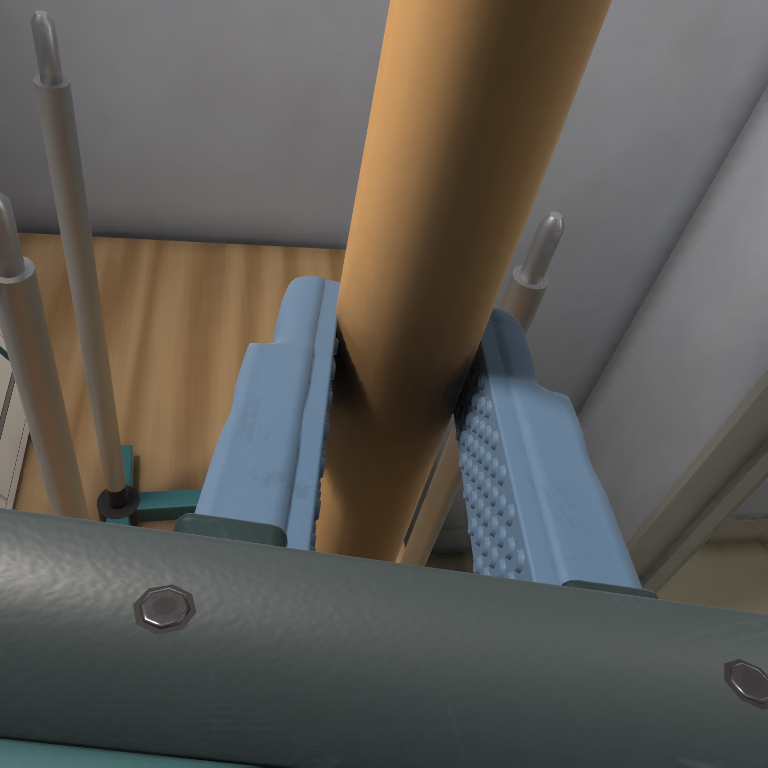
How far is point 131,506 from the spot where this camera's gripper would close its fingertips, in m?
0.51

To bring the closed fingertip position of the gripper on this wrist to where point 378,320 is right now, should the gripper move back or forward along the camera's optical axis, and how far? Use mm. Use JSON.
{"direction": "back", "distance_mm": 31}

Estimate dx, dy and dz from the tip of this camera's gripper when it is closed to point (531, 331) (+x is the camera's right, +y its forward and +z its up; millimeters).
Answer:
(223, 959, 70)

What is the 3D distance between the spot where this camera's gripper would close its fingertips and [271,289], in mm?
719

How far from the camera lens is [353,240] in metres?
0.12

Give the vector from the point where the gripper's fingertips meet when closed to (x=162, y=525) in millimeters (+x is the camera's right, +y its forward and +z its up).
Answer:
(-192, 469, -131)

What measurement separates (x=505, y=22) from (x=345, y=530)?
11.4 centimetres

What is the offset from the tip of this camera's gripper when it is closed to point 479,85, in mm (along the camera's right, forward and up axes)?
(9, -62, 27)

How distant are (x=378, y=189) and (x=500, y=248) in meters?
0.02

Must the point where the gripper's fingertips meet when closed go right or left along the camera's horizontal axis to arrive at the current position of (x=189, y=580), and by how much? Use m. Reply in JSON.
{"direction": "left", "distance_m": 0.019}

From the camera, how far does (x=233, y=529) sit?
0.259 ft

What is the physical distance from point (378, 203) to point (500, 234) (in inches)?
0.74

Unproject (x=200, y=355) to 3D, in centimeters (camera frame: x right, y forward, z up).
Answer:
(-19.2, 76.1, 3.0)

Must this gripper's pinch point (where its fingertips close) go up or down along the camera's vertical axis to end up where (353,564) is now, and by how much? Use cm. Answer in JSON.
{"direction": "down", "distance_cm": 2.7}

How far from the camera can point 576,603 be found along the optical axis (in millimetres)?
67

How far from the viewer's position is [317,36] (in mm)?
737

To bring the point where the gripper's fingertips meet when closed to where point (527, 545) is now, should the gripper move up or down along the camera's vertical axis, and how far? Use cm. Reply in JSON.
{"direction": "down", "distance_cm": 3.1}

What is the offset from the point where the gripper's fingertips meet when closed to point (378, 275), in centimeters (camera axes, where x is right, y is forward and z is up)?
(-0.4, -3.7, 0.7)

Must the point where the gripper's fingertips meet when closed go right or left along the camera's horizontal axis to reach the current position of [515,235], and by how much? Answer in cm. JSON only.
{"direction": "right", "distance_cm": 1.7}

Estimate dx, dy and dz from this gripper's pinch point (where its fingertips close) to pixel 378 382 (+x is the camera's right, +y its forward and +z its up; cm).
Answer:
(-0.4, -2.2, -1.0)
